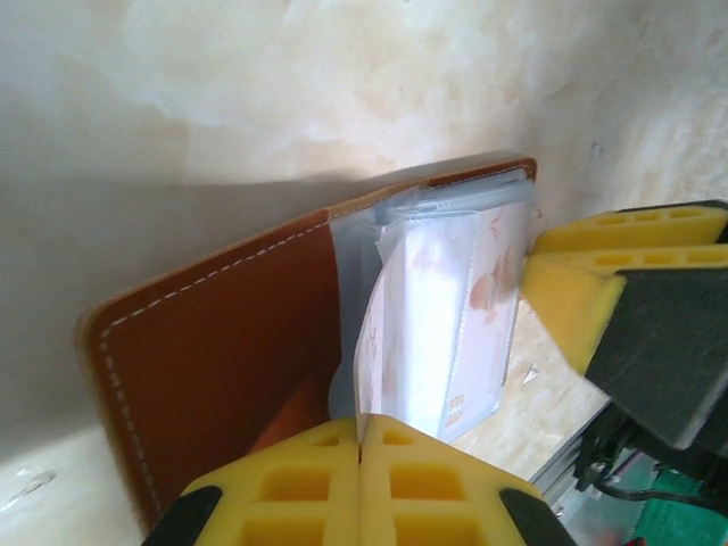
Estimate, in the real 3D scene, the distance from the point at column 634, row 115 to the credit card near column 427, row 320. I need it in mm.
170 millimeters or so.
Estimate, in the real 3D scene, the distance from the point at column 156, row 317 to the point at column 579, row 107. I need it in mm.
177 millimeters or so.
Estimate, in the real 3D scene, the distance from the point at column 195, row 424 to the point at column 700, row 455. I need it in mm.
431 millimeters or so.
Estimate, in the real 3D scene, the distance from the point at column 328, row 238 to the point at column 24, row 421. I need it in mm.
72 millimeters or so.
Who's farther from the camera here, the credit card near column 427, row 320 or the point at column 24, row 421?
The credit card near column 427, row 320 is further away.
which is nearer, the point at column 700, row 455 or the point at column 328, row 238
That's the point at column 328, row 238.
